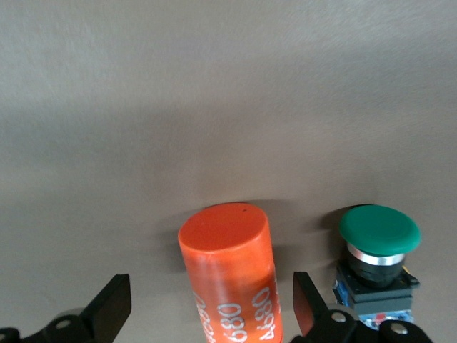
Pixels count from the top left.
In image pixels, stepping by dx = x of the green-capped button seen at 378,230 minus x of the orange cylinder seen at 224,239 moves you which way, left or right?
Answer:
right
A hand sweeping in sideways from the right side of the frame would come level with which one first, the green-capped button seen at 378,230 or the orange cylinder seen at 224,239?
Answer:
the green-capped button
